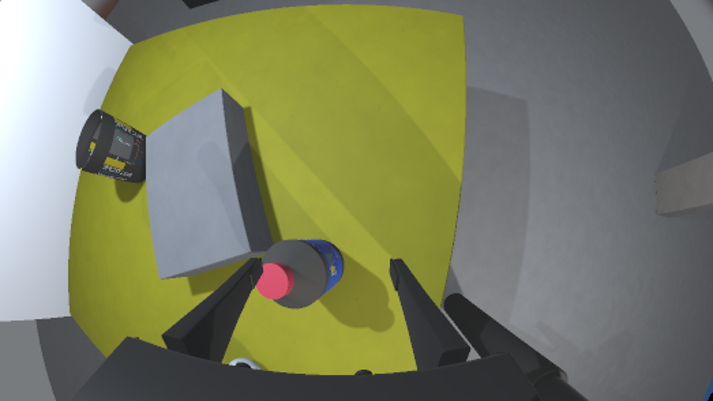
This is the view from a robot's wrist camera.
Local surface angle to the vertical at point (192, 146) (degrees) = 90
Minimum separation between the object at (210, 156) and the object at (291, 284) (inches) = 1.3
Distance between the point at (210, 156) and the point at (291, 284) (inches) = 8.7
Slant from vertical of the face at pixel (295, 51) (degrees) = 90
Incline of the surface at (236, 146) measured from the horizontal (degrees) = 90
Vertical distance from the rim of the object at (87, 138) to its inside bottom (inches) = 5.7
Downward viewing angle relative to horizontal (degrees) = 79
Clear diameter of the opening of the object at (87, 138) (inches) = 4.4
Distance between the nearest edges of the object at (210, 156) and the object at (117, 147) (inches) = 1.9
